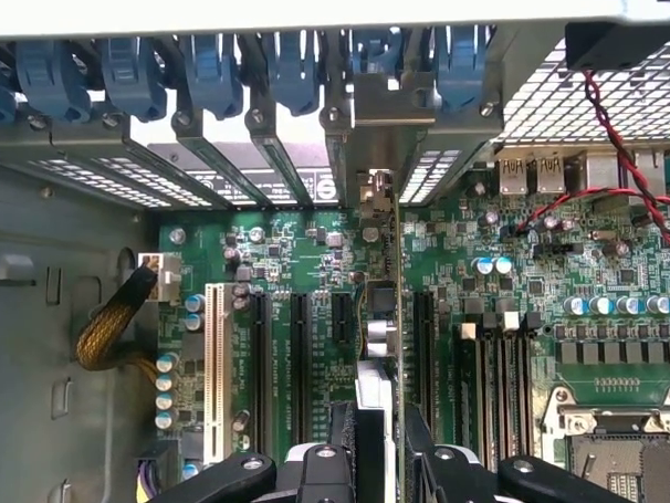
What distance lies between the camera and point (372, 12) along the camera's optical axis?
2.95 inches

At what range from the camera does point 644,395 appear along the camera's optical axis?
21.0 cm

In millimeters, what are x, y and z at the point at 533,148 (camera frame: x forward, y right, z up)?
(193, 89, 46)

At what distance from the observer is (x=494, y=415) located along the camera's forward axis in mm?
211

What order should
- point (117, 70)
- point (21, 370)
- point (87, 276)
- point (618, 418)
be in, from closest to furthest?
1. point (117, 70)
2. point (21, 370)
3. point (87, 276)
4. point (618, 418)

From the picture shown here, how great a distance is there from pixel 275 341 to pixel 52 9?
0.17m

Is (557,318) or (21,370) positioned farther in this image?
(557,318)

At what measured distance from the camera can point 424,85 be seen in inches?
4.36

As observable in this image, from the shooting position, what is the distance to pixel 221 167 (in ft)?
0.49

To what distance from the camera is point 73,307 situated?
0.17m

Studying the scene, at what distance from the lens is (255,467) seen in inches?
3.90

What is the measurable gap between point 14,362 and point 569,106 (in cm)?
20.6

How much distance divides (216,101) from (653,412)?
0.24 m

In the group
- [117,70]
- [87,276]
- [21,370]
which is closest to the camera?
[117,70]

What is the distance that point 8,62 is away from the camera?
0.367 ft

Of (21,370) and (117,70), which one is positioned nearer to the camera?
(117,70)

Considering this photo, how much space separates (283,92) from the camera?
0.11m

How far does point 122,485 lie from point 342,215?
16.6cm

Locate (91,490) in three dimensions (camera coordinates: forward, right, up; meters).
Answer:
(0.179, -0.101, -0.099)

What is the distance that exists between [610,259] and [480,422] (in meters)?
0.10

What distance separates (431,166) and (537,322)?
0.329 feet

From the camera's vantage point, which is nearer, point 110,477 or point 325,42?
point 325,42

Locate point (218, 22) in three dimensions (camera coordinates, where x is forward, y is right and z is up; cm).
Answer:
(7.6, -2.0, 4.0)
